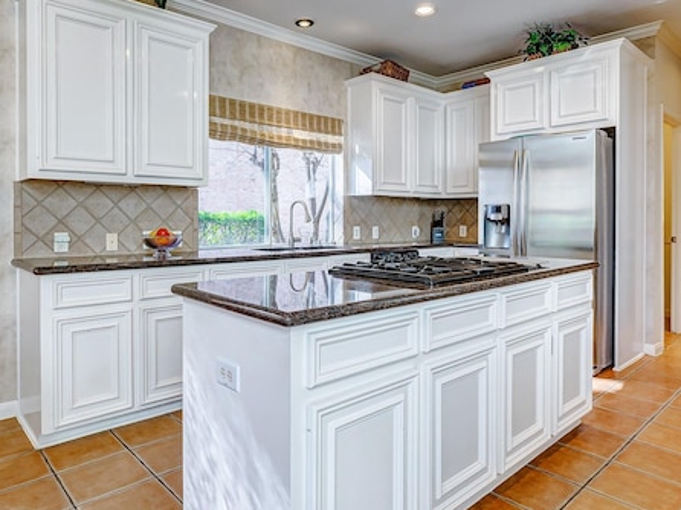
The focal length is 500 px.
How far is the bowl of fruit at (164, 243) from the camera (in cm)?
306.2
